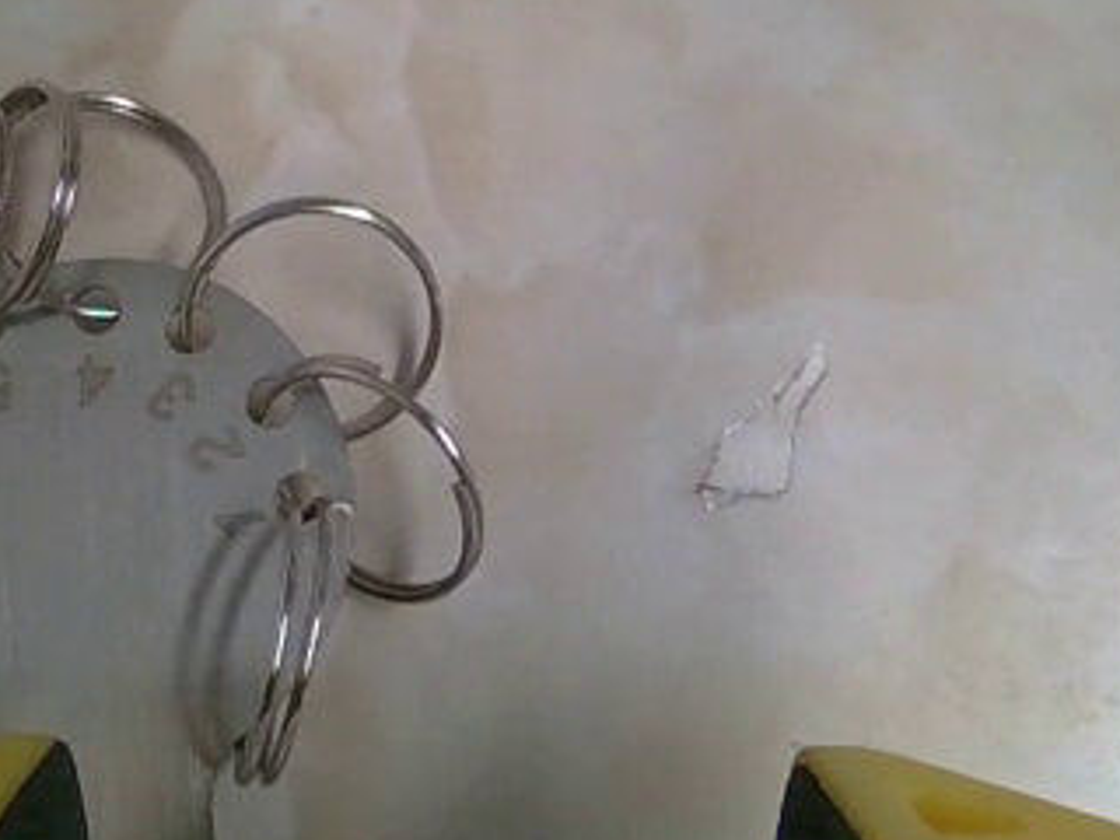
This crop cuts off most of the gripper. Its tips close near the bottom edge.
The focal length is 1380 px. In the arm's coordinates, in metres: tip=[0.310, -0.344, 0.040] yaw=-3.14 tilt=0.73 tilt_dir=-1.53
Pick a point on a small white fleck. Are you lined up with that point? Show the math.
Small white fleck: at (757, 442)
Spot straight below the gripper: (438, 789)
Gap right in the picture ≈ 0.028 m
Gap up in the picture ≈ 0.030 m
Picture right, in the arm's axes = (cos(yaw), sin(yaw)) = (cos(-3.14), sin(-3.14)) = (-1.000, -0.002)
Picture up, in the arm's axes = (-sin(yaw), cos(yaw)) = (0.002, -1.000)
Move = gap right · picture right + gap up · picture up = 0.028 · (-1.000, -0.002) + 0.030 · (0.002, -1.000) = (-0.028, -0.030) m
Target = tip + move = (0.310, -0.344) + (-0.028, -0.030) = (0.282, -0.374) m
Distance to move = √((-0.028)² + (-0.030)²) = 0.041 m
Lined up (within 0.02 m)? 0.041 ≥ 0.02, so no
